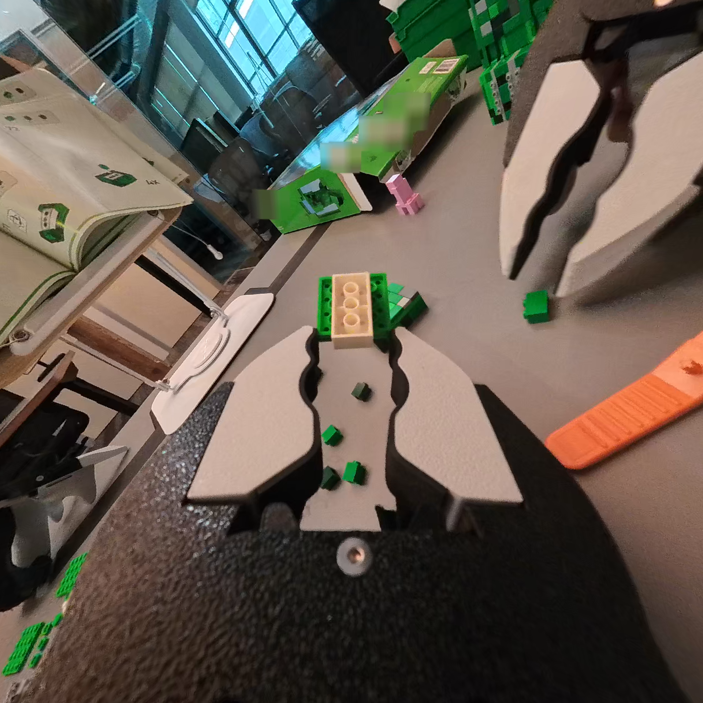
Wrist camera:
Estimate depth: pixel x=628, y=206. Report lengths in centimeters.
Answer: 11.6 cm
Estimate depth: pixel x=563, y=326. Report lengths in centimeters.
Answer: 14.8 cm
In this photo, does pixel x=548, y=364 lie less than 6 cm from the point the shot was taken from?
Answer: no
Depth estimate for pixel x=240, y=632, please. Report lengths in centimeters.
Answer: 4.1 cm
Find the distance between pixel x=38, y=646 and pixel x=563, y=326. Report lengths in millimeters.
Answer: 483 mm
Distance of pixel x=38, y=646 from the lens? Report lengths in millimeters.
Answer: 260 mm
